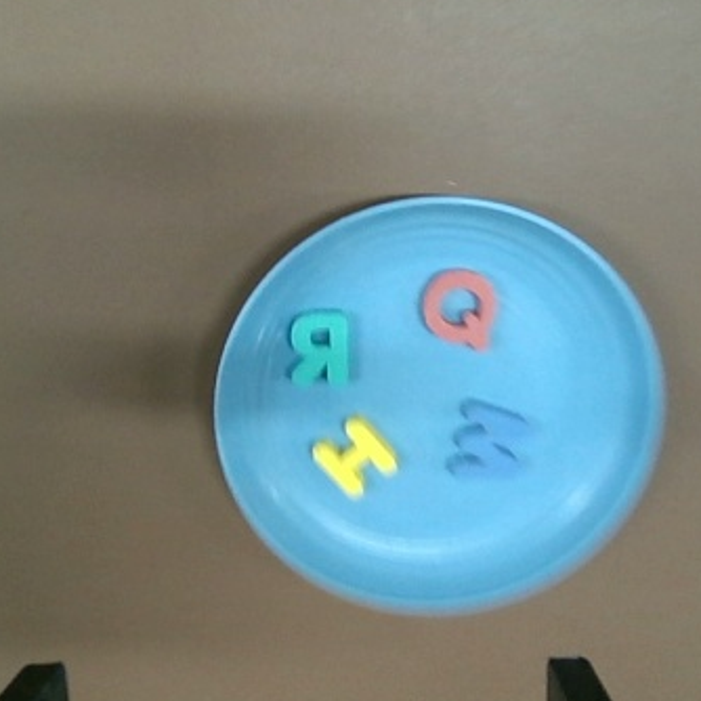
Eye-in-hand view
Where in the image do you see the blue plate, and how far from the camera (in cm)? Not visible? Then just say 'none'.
(571, 477), 39 cm

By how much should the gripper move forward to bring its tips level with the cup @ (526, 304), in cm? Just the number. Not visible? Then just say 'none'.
none

